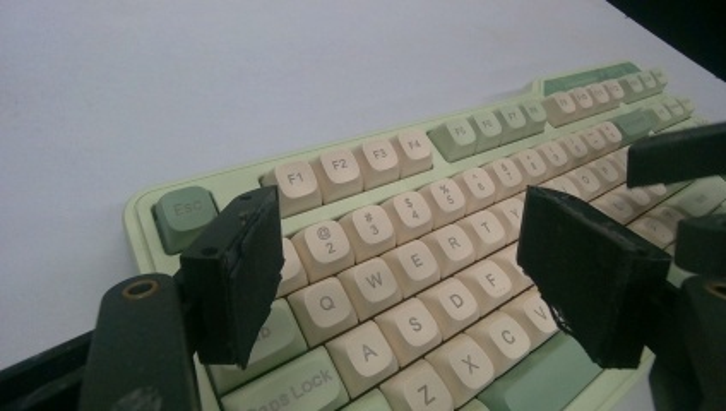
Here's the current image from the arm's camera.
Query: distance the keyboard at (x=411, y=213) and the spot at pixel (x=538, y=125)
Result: 10.7 centimeters
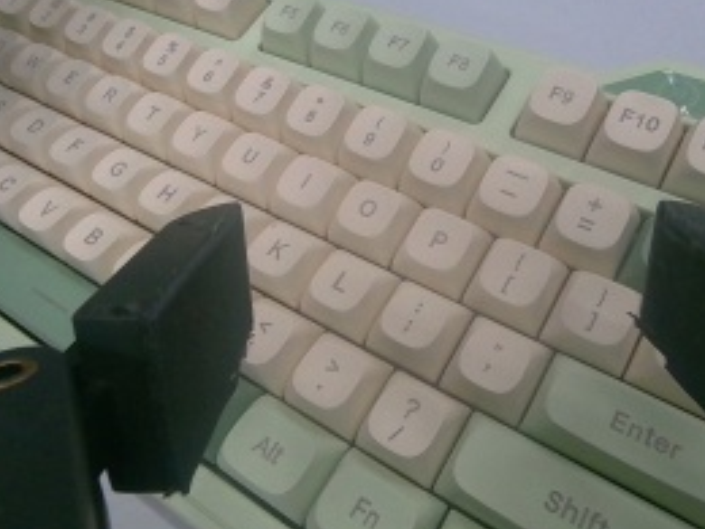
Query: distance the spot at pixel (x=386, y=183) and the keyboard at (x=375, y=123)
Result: 1.6 centimeters
